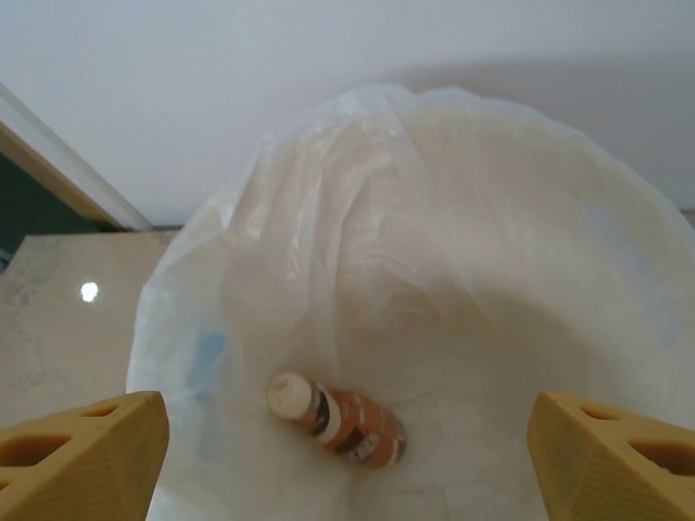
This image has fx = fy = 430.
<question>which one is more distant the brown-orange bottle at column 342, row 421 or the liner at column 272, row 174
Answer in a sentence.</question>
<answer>The brown-orange bottle is further.</answer>
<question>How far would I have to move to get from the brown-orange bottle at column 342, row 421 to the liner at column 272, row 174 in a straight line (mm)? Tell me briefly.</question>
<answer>Just about 209 mm.</answer>
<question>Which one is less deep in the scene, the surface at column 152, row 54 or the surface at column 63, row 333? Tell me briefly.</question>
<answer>The surface at column 152, row 54, it seems.</answer>
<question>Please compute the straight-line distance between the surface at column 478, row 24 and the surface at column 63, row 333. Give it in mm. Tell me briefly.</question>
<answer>Looks like 684 mm.</answer>
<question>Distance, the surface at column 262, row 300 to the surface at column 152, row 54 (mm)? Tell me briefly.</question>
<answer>Just about 312 mm.</answer>
